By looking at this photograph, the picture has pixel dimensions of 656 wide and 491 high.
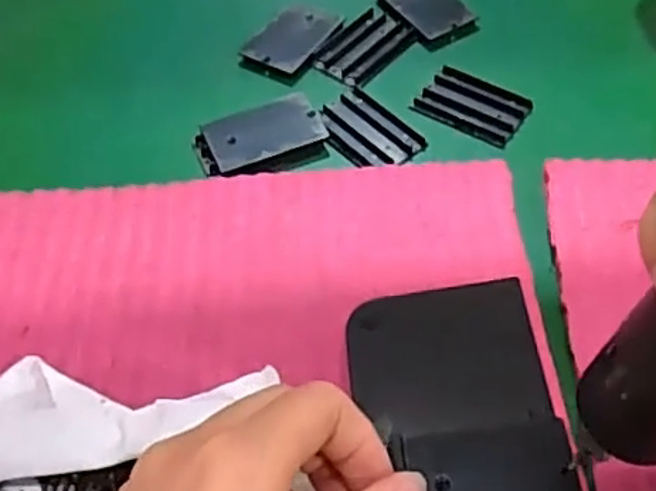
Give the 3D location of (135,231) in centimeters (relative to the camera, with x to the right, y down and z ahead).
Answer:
(-8.5, -0.7, 37.7)

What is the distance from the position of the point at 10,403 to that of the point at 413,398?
0.150 m

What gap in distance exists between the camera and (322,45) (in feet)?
1.474

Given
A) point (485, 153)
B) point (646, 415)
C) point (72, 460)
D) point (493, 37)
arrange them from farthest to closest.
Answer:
point (493, 37)
point (485, 153)
point (72, 460)
point (646, 415)

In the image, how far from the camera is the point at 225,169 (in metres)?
0.391

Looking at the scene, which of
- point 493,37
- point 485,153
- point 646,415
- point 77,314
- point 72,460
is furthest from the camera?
point 493,37

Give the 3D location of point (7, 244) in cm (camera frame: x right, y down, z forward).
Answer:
(-13.9, -0.1, 37.7)

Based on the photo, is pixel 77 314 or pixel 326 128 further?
pixel 326 128

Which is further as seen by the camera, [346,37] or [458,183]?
[346,37]

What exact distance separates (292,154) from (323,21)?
0.104 m

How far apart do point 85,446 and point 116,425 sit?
0.012 metres

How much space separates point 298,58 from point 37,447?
0.774 feet

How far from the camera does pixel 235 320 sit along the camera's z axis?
0.346 meters

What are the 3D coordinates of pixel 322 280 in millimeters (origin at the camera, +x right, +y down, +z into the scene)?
(-2, 15, 356)

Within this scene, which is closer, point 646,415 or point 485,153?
point 646,415

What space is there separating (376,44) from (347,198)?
0.376 ft

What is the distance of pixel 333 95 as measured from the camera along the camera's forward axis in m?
0.423

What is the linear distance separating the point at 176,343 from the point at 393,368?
9.3 centimetres

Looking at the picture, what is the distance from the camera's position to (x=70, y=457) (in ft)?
0.994

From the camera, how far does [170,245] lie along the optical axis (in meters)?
0.372

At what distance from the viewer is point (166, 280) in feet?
1.180

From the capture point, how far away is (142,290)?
357 mm

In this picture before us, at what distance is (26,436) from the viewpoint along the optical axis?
310mm
